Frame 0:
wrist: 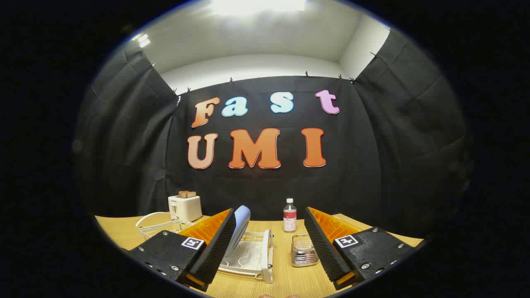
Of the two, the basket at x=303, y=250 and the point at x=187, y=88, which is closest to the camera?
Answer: The basket at x=303, y=250 is the nearer one.
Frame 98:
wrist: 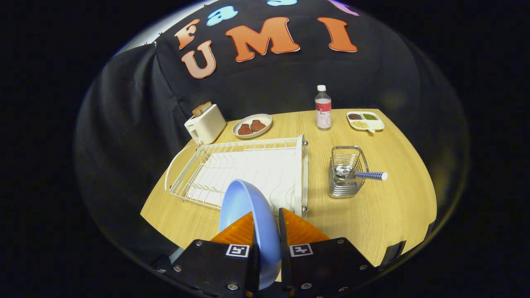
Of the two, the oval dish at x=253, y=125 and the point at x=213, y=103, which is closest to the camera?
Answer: The oval dish at x=253, y=125 is nearer.
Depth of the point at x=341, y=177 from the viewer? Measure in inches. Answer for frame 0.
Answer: Around 31.7 inches.
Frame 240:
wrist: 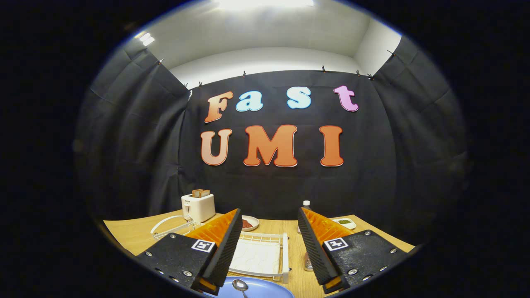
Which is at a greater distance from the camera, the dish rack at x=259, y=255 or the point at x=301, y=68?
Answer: The point at x=301, y=68, I'd say.
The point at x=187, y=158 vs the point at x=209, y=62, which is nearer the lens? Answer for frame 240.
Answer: It's the point at x=187, y=158.
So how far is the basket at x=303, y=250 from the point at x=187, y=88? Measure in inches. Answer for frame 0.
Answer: They're about 71.0 inches apart.
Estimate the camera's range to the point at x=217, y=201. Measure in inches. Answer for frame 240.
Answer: 34.0 inches from the camera.
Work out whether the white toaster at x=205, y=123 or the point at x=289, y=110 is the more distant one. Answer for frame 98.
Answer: The point at x=289, y=110 sits farther back.
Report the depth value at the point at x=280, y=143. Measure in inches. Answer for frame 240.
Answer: 34.3 inches.
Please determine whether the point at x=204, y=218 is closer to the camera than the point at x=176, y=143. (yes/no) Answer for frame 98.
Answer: Yes.
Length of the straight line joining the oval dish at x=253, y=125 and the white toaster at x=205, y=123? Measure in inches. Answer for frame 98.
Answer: Around 8.6 inches.
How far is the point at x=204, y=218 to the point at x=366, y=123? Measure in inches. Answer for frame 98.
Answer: Somewhere around 26.1 inches.
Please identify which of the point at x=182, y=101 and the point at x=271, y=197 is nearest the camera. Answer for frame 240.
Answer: The point at x=271, y=197 sits closer.
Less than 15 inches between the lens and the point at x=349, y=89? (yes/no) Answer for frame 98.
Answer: No.
